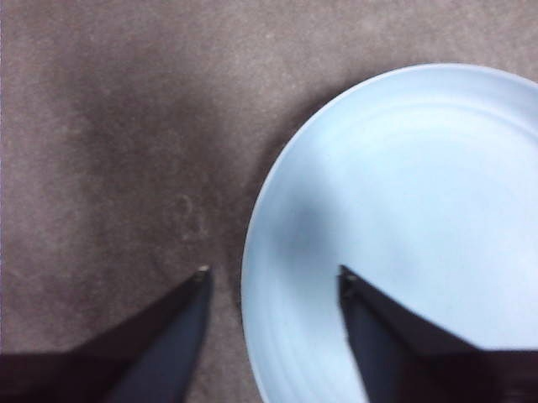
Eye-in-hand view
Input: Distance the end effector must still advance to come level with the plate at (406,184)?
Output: 8.0 cm along the approach axis.
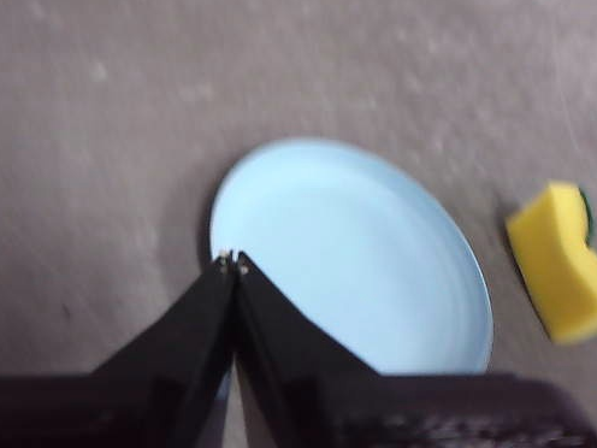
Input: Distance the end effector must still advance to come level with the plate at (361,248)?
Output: 24.1 cm along the approach axis.
